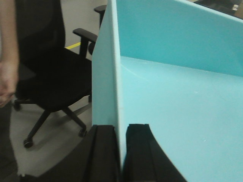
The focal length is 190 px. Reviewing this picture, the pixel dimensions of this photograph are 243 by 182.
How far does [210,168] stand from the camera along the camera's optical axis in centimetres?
21.8

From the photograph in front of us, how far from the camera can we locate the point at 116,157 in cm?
9.1

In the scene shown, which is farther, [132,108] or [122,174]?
[132,108]

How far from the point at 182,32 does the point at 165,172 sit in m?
0.197

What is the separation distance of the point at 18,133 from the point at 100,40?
55.50 inches

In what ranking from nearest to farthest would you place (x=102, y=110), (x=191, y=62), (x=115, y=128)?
(x=115, y=128) → (x=102, y=110) → (x=191, y=62)

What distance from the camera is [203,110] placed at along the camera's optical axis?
257 mm

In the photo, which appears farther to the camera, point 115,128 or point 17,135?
point 17,135

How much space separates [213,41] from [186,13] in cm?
7.0

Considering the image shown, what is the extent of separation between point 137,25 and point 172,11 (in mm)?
40

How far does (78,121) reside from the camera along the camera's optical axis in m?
1.408

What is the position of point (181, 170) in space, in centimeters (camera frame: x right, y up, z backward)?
(6.9, -9.6, -20.6)

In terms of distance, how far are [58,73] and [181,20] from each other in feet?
3.511

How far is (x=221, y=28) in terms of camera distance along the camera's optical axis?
0.243m

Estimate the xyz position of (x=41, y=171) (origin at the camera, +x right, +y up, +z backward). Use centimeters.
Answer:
(-48.7, -57.6, -121.4)

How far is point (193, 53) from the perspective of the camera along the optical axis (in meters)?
0.264

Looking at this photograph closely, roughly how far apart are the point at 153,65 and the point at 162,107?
6.5 centimetres

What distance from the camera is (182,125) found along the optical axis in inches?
9.27

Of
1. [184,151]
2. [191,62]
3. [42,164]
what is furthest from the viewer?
[42,164]

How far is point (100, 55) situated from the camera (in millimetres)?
197

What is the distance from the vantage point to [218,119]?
0.847 feet

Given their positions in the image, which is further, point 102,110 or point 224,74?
point 224,74

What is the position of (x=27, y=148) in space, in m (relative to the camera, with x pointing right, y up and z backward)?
(-0.615, -0.451, -1.299)
